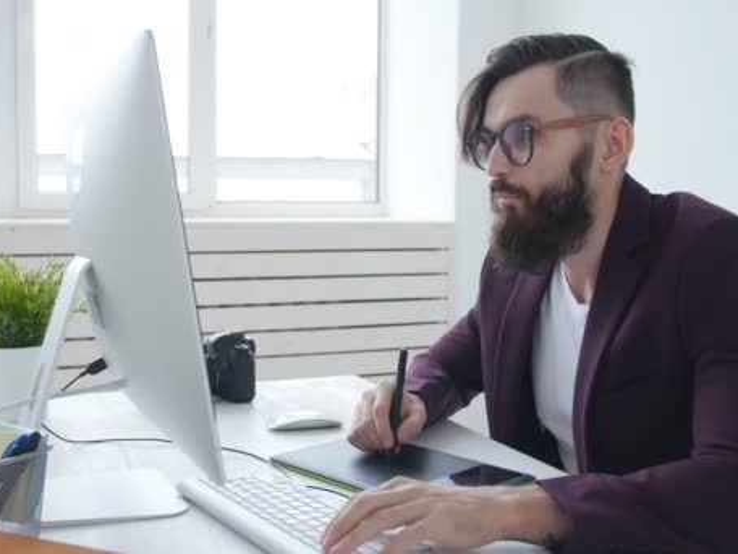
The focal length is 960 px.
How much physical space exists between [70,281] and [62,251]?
64.1 inches

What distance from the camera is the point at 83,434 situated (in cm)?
142

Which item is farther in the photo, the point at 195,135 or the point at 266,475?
the point at 195,135

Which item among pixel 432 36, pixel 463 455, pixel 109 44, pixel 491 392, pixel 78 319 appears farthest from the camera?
pixel 432 36

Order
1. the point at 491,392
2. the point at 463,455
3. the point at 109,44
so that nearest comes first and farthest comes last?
the point at 109,44 < the point at 463,455 < the point at 491,392

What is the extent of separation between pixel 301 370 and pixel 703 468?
2.07 m

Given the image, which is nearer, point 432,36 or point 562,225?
point 562,225

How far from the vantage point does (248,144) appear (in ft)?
10.9

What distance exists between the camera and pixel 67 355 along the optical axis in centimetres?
274

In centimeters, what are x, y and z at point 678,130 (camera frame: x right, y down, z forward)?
(80, -38, 250)

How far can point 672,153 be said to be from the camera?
2533 millimetres

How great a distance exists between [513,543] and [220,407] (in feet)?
2.40

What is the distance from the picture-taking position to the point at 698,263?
4.17 feet

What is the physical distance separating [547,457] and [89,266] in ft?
2.62

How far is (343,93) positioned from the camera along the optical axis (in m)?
3.48

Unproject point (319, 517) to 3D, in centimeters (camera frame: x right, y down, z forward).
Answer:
(-5, 26, 103)

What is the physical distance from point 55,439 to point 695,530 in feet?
2.90

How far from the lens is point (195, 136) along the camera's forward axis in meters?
3.20

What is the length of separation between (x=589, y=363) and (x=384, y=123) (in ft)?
7.67

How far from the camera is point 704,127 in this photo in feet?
7.92

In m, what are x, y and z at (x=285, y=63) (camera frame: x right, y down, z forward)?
(-0.29, -0.75, 3.37)

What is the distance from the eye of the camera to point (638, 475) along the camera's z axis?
1.04 m
